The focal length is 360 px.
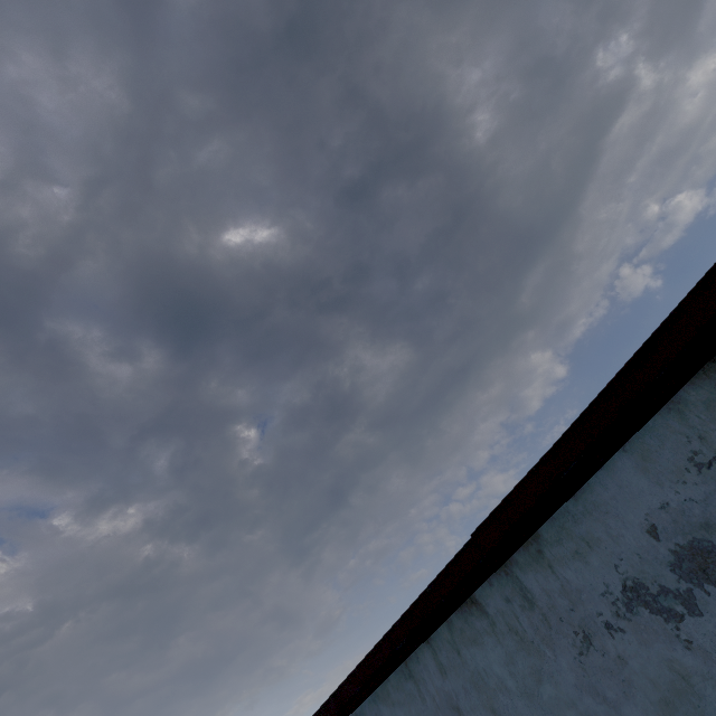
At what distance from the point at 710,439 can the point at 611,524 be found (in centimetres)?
73

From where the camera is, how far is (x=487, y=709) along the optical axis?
2.73 m

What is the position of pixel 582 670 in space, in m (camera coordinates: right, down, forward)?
(1.40, 1.95, 2.23)

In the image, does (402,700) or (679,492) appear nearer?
(679,492)

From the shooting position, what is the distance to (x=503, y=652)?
8.71 ft

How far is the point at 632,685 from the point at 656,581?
0.63m

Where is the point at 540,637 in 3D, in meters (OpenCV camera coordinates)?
(1.25, 1.91, 2.45)

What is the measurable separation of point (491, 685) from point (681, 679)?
4.45 ft

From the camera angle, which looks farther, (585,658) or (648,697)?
(585,658)

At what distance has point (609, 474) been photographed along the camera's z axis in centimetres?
219

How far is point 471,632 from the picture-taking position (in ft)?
9.48

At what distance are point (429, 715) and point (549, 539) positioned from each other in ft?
7.14

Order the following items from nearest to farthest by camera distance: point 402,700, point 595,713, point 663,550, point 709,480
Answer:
point 709,480 → point 663,550 → point 595,713 → point 402,700

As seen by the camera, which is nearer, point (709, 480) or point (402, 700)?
point (709, 480)

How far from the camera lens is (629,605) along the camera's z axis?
6.76 feet

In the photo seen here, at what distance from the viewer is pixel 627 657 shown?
205cm

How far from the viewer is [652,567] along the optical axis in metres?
1.99

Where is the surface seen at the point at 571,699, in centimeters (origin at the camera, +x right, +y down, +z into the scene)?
(135, 217, 227)

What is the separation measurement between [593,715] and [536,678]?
0.35 m

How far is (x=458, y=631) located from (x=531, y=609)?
2.66ft

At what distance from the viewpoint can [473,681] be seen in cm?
284

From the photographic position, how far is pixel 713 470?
1819 millimetres

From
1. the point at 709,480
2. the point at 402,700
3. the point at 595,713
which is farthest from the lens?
the point at 402,700
